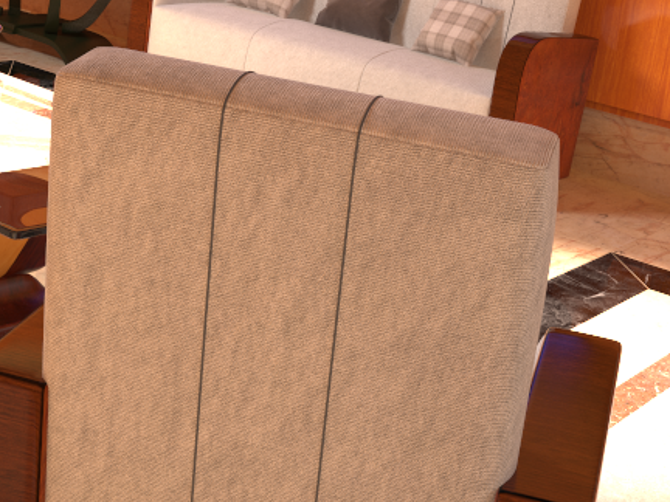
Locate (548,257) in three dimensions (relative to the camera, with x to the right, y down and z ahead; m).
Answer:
(0.22, 0.01, 1.42)

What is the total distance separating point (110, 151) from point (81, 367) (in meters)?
0.27

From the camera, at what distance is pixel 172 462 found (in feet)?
5.28

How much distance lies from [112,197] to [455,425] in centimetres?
44

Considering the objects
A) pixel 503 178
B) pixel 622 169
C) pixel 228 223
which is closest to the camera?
pixel 503 178

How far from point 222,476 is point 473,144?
502 millimetres

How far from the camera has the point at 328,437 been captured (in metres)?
1.54

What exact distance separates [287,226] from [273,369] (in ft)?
0.56

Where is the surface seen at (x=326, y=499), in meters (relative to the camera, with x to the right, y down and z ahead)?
(-0.01, 0.27, 1.57)

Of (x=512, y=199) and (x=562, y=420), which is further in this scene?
(x=562, y=420)

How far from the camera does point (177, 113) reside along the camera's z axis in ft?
4.69

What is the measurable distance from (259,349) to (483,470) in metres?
0.27

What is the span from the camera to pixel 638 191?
5136 mm

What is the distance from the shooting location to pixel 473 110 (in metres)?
4.64

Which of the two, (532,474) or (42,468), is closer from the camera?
(532,474)

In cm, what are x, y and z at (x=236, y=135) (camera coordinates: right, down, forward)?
(-10, -12, 142)

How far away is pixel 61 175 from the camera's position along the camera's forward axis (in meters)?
1.50

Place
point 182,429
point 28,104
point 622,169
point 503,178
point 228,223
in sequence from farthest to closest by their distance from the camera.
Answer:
point 622,169
point 28,104
point 182,429
point 228,223
point 503,178

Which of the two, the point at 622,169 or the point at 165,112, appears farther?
the point at 622,169

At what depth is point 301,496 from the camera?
158 cm

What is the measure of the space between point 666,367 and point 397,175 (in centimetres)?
226

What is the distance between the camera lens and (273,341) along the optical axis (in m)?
1.51

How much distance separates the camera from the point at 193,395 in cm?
156
